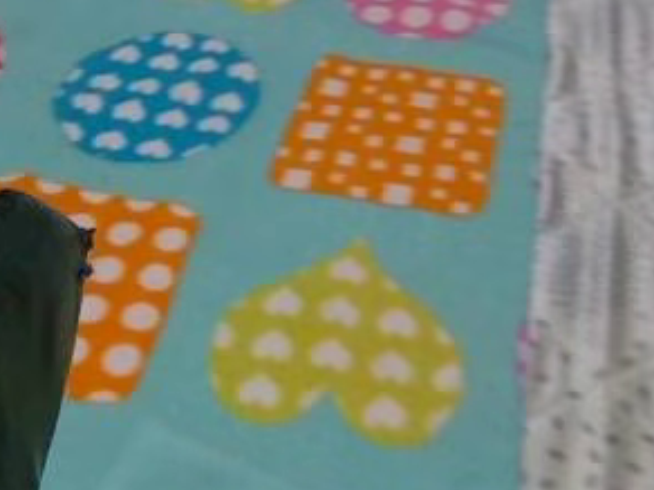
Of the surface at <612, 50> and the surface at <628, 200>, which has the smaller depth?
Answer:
The surface at <628, 200>.
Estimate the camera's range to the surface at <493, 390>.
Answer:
About 44.8 centimetres.
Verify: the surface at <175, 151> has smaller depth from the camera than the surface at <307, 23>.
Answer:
Yes.
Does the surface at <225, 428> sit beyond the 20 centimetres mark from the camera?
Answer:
Yes.
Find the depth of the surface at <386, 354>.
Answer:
About 45.9 centimetres.
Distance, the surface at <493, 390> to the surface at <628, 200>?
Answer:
About 16.8 centimetres.
